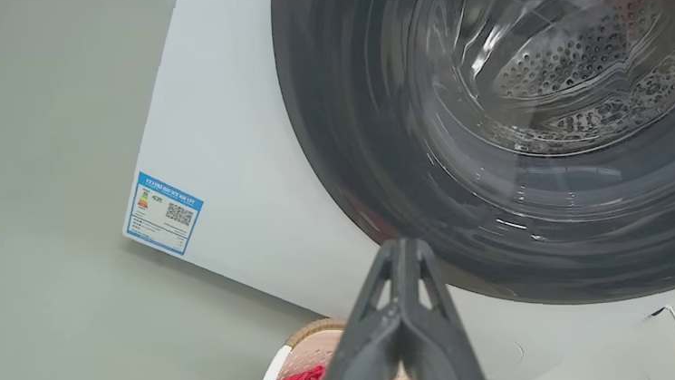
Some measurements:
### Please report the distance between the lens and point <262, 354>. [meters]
It's roughly 0.555 meters from the lens.

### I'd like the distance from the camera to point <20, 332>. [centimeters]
About 46.5 centimeters.

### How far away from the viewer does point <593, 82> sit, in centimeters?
Maybe 37.9 centimeters.

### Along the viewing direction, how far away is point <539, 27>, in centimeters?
Roughly 36.1 centimeters.

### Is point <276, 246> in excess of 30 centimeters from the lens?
yes

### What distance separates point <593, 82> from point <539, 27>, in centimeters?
~7.4 centimeters

